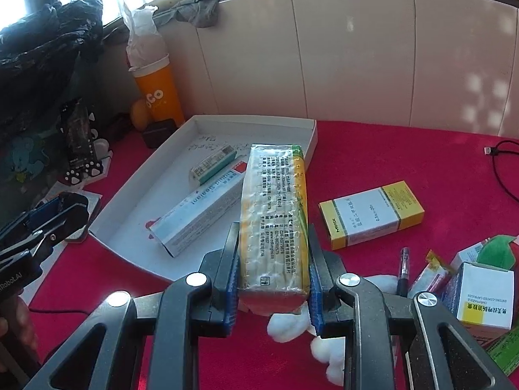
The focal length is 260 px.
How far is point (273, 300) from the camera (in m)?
0.089
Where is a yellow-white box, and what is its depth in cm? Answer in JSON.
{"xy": [359, 217], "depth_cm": 27.4}
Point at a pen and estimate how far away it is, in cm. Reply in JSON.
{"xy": [401, 288], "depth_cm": 19.2}
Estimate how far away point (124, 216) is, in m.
0.361
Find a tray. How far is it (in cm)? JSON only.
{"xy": [159, 183], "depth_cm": 41.5}
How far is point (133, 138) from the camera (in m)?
0.564
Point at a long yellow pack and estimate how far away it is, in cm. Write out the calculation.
Pixel: (272, 236)
Edges: (240, 229), (307, 230)
Span in pixels = sqrt((307 - 240)^2 + (230 - 229)^2) = 67 px
True span ≈ 2.6 cm
Distance from the camera = focal length * true span / span in pixels = 260 * 2.6 / 67 = 10.1 cm
